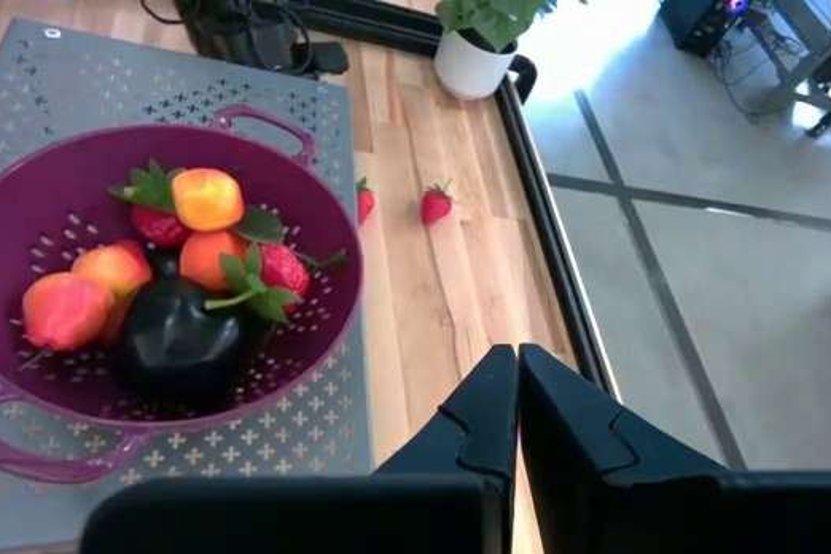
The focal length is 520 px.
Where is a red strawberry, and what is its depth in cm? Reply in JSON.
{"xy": [159, 228], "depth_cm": 24.6}
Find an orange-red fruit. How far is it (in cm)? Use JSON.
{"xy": [69, 301], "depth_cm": 20.6}
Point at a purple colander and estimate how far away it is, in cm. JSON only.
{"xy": [46, 214], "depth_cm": 22.5}
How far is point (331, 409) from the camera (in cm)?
27.5
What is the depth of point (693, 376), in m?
1.846
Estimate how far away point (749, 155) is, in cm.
295.4
